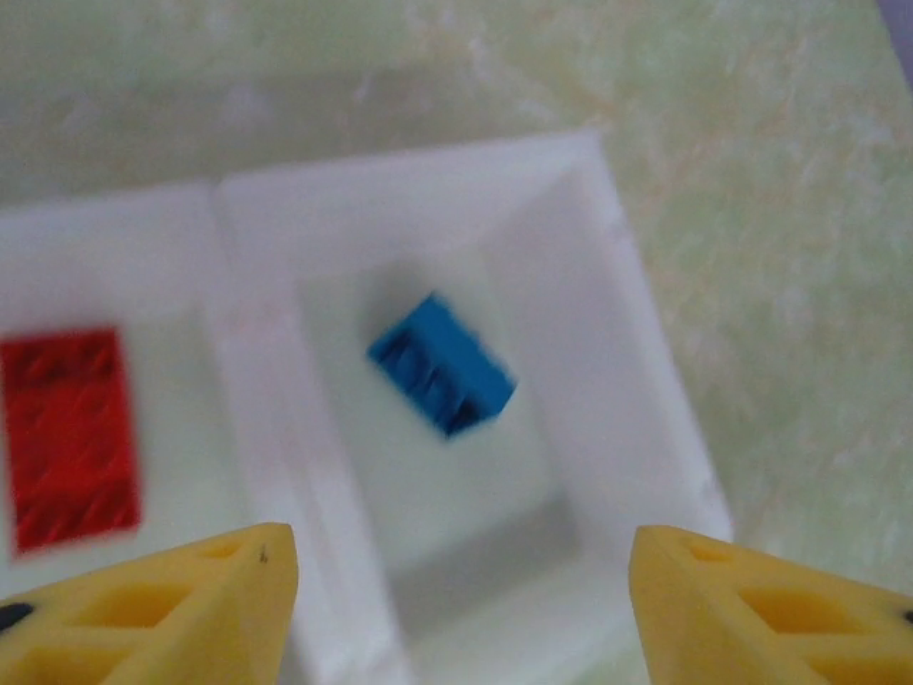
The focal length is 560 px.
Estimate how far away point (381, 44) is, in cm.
25.2
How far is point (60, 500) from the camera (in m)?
0.161
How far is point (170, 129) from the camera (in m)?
0.212
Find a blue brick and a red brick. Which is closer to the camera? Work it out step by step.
Blue brick: at (438, 366), depth ≈ 20.4 cm
Red brick: at (69, 434), depth ≈ 16.4 cm
Comparison: 16.4 < 20.4
Answer: red brick
